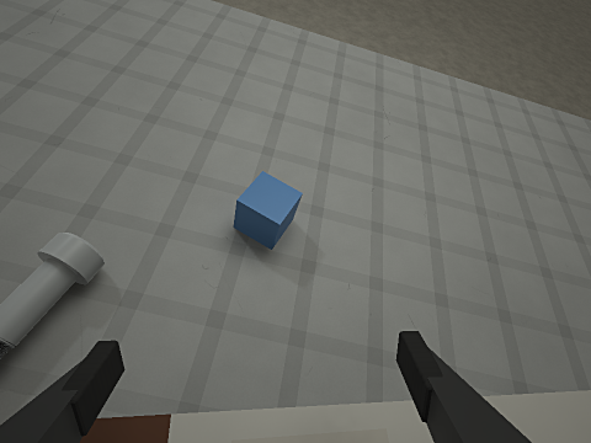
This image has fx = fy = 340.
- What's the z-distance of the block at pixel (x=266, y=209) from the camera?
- 18.4 cm.
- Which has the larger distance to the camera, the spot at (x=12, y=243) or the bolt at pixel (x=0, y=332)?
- The spot at (x=12, y=243).
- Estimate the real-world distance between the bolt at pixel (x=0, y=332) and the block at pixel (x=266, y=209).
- 12.2 cm.
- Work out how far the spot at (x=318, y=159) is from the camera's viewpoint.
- 25.6 cm.
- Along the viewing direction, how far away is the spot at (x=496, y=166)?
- 30.1 cm.
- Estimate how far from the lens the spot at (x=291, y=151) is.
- 25.4 cm.
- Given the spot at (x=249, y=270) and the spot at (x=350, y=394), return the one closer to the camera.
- The spot at (x=350, y=394).
